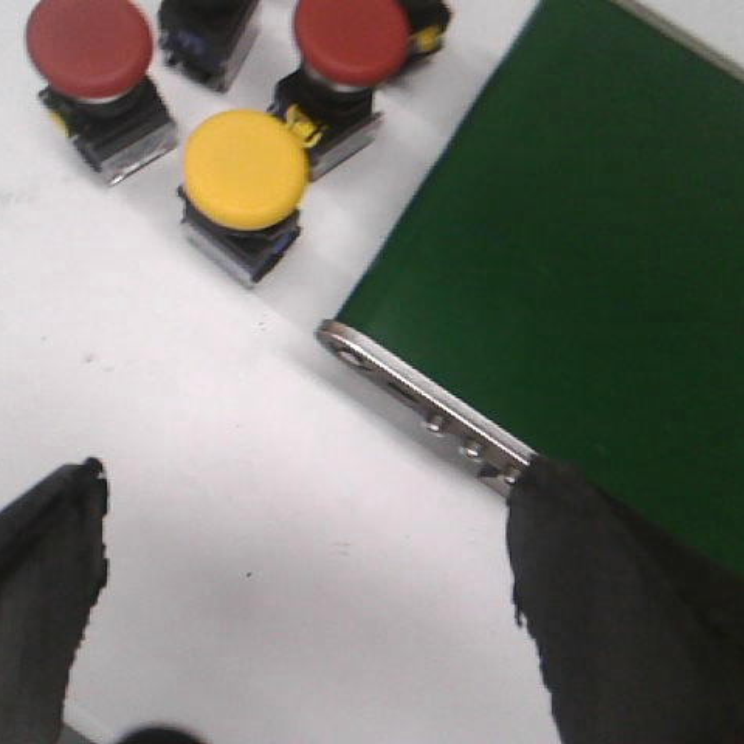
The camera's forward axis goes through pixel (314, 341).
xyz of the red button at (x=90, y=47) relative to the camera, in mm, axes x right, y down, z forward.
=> (-68, -89, 234)
